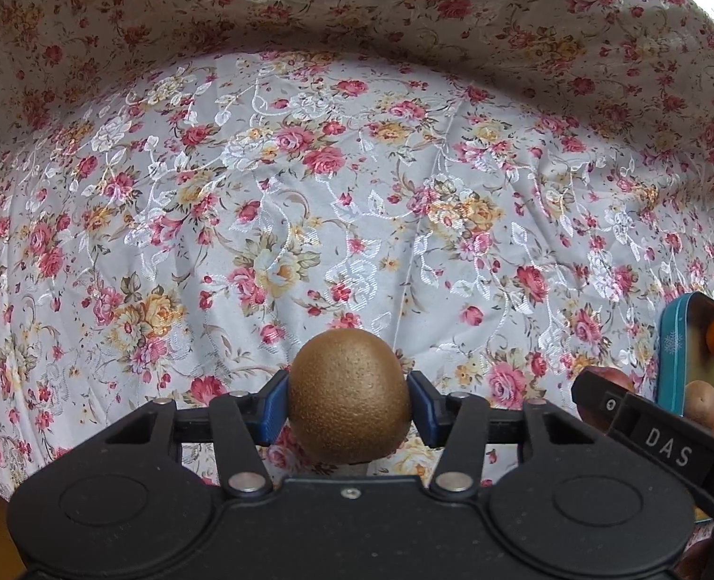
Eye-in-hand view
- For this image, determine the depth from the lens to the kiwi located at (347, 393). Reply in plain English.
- The camera is 11.9 cm from the kiwi located at (347, 393).
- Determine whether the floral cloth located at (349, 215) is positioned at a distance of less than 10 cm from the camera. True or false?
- False
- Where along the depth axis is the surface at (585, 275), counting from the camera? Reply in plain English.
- I'd estimate 22.5 cm.
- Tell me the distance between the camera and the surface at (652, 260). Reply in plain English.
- 24.0 cm or so.
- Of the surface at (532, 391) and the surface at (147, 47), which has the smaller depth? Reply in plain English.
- That's the surface at (532, 391).
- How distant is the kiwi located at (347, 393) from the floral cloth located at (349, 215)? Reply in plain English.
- Best guess: 13.2 cm.
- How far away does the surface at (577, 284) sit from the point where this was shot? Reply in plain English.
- Maybe 22.1 cm.
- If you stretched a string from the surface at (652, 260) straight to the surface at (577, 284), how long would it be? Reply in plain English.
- About 11.7 cm, straight-line.
